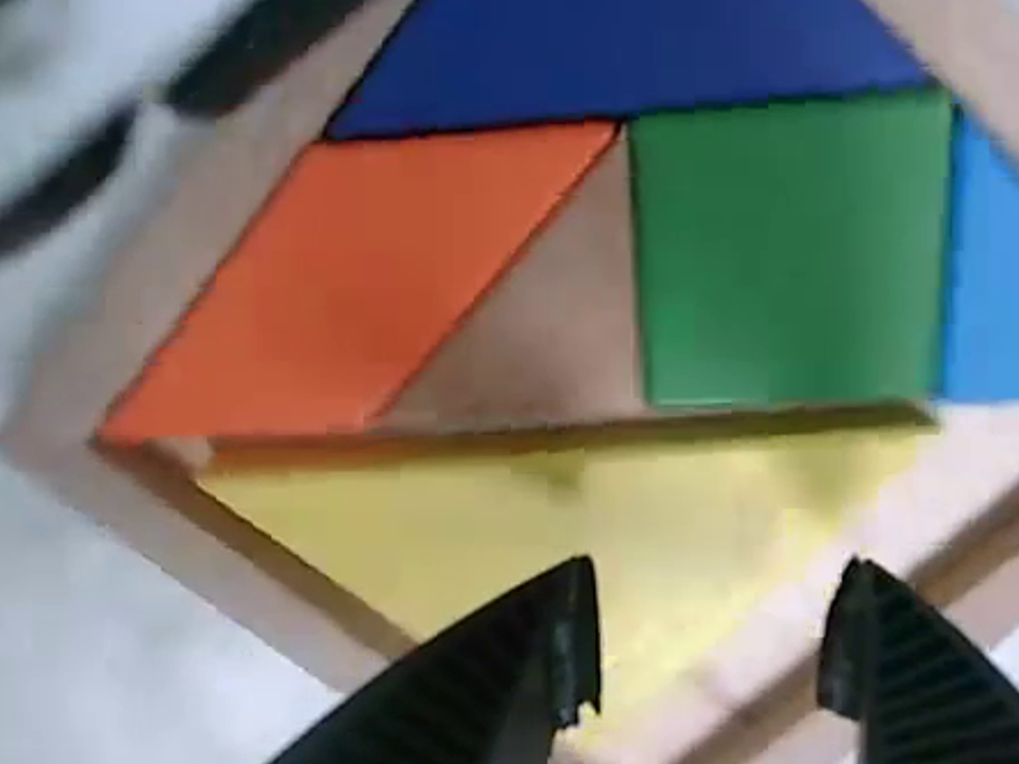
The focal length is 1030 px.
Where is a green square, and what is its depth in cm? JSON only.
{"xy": [792, 222], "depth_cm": 13.5}
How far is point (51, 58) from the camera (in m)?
0.130
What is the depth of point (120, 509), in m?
0.153
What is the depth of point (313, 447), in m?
0.154
